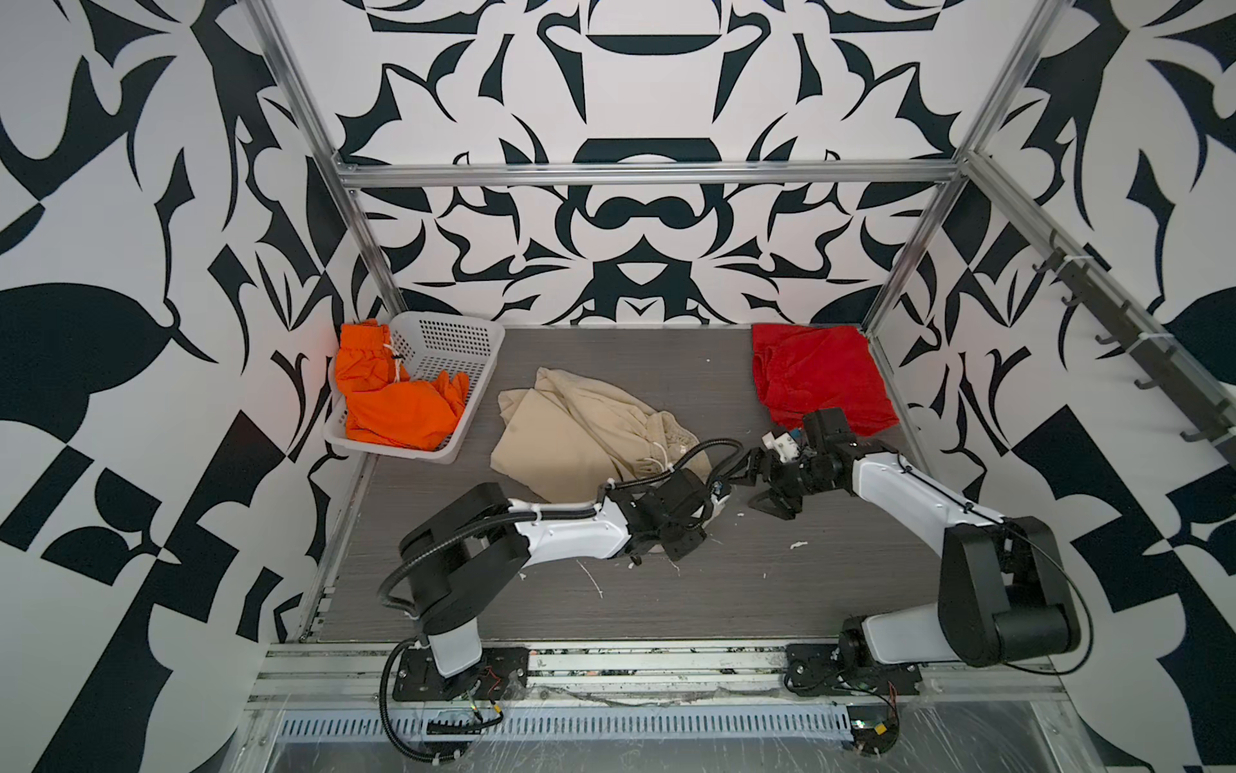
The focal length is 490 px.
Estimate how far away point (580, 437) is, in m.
0.990
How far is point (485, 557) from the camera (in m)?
0.457
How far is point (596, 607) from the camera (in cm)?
82.5
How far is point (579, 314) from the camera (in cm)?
126.6
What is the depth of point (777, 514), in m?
0.829
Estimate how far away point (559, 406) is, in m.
1.031
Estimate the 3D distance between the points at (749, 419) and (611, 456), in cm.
36.1
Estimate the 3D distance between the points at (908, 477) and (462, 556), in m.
0.510
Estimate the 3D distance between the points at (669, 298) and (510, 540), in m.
0.872
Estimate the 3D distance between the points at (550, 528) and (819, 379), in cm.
81.5
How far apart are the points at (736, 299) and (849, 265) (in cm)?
26.9
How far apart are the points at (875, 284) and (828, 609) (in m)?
0.777
